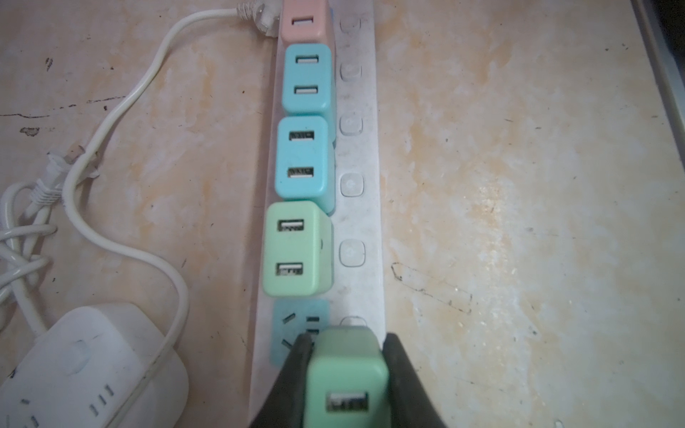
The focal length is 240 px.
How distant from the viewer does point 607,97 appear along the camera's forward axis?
18.6 centimetres

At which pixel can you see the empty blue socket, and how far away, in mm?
(296, 325), 142 mm

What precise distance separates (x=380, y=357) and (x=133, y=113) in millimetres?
295

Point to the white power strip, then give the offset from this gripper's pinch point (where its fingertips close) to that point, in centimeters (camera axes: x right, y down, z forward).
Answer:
[361,222], offset (1.0, -4.4, 5.8)

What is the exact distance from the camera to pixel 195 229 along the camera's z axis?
19.5 centimetres

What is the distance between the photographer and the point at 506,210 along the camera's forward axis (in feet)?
0.570

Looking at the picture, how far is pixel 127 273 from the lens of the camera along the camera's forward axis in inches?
7.57

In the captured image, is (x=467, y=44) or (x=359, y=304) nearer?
(x=359, y=304)

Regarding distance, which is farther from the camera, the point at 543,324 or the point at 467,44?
the point at 467,44

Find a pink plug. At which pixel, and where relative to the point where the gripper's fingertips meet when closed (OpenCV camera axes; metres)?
[303, 22], offset (-0.024, -0.150, 0.041)

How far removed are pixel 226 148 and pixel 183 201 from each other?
5.5 cm

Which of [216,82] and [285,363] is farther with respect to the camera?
[216,82]

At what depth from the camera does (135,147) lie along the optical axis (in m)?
0.220

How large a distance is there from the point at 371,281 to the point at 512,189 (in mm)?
124

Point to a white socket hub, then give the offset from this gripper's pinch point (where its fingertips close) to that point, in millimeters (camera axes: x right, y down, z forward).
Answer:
(85,370), offset (-161, 41, 54)

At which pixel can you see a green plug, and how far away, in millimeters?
[348,373], 71 millimeters

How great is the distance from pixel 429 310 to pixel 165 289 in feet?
0.652

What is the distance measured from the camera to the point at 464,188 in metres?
0.181

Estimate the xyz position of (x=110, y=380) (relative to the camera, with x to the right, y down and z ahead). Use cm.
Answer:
(-14.4, 9.5, 14.5)

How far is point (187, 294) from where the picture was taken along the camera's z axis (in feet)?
0.600

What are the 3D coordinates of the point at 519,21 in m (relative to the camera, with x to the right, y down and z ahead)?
(0.150, -0.155, 0.210)

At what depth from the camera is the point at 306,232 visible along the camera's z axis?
0.108 meters
